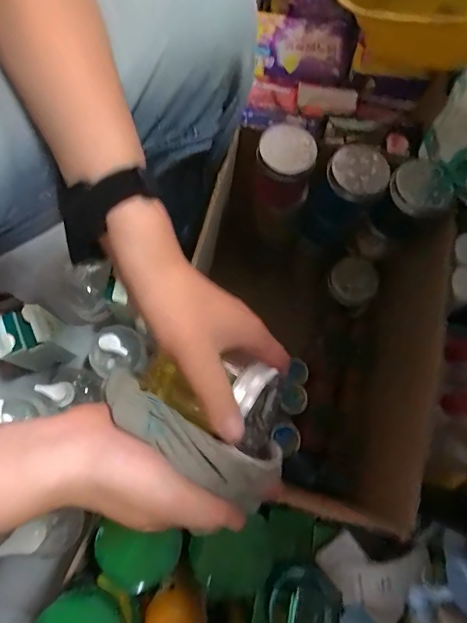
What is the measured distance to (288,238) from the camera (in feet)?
1.914

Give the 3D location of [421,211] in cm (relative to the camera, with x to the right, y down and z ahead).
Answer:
(20.7, -11.1, 46.0)

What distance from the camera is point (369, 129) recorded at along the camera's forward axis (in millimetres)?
558

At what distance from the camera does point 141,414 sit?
23.5 cm

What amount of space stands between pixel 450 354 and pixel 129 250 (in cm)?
44.1

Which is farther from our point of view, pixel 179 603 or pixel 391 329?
pixel 391 329

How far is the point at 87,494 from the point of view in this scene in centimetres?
20.9

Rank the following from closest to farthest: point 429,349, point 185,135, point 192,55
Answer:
point 192,55
point 185,135
point 429,349

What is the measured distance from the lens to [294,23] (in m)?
0.597

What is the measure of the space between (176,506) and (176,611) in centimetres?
23.8

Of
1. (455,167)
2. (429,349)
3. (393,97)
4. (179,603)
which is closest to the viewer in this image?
(179,603)

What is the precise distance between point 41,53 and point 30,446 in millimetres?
231

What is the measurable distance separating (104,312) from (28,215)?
298mm

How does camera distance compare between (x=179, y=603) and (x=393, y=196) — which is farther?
(x=393, y=196)

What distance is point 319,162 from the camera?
486mm

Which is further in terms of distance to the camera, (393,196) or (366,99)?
(366,99)

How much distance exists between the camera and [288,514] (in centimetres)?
44.7

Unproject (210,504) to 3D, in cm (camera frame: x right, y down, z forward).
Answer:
(-1.4, 10.6, 22.6)

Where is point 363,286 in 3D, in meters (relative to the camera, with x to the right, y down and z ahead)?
(0.178, -0.036, 0.572)

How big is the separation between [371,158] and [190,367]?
36.9 cm

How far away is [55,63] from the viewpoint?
0.235 meters

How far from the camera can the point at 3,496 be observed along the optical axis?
19.7 cm

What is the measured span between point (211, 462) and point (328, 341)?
422mm
